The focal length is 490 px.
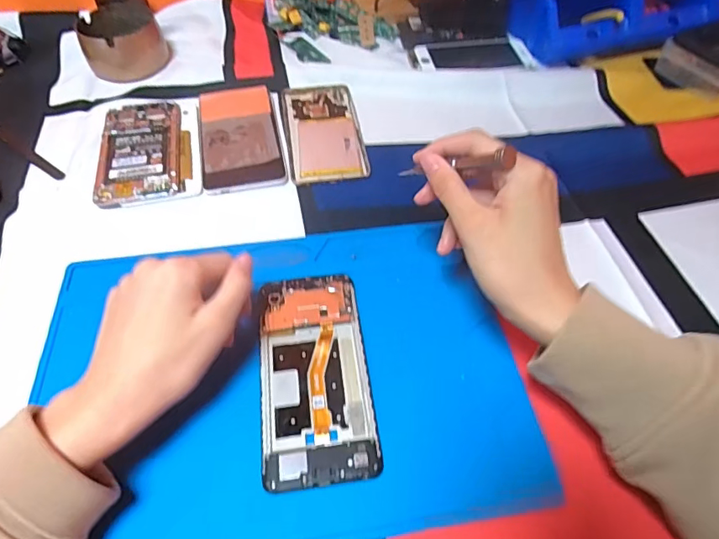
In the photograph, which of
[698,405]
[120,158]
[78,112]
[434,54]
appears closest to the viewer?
[698,405]

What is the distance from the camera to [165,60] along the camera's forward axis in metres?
0.574

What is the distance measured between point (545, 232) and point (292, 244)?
20.7 centimetres

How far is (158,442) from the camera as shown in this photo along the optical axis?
0.986 feet

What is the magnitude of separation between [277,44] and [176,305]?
443 millimetres

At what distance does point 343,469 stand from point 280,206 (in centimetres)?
23.6

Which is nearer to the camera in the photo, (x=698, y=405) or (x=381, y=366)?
(x=698, y=405)

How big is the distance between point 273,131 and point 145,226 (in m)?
0.154

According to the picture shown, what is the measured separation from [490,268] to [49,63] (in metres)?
0.575

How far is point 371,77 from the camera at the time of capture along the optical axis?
55.3cm

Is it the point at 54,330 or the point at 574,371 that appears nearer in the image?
the point at 574,371

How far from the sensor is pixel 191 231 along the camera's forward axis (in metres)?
0.421

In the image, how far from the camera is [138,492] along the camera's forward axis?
28.6 cm

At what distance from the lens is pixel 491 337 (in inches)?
13.58

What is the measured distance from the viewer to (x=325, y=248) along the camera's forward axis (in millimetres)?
399

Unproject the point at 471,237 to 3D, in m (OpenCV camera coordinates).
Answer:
(0.065, -0.019, 0.279)

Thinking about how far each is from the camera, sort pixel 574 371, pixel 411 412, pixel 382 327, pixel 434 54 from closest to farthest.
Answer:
pixel 574 371 → pixel 411 412 → pixel 382 327 → pixel 434 54

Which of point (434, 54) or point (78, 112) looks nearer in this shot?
point (78, 112)

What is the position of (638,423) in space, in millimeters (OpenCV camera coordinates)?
(143, 79, 245)

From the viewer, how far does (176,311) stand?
0.274 meters

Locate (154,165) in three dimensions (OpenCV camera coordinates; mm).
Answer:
(-190, -96, 452)

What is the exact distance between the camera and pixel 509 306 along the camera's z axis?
10.74 inches

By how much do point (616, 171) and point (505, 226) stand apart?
245 millimetres
